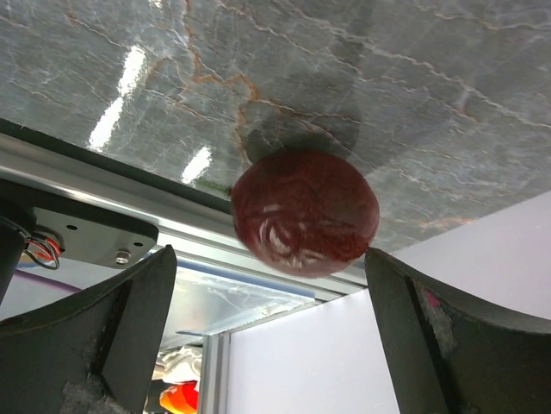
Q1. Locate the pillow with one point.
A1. not visible

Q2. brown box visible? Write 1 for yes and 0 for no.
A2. 0

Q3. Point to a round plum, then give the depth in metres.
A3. (303, 213), 0.134 m

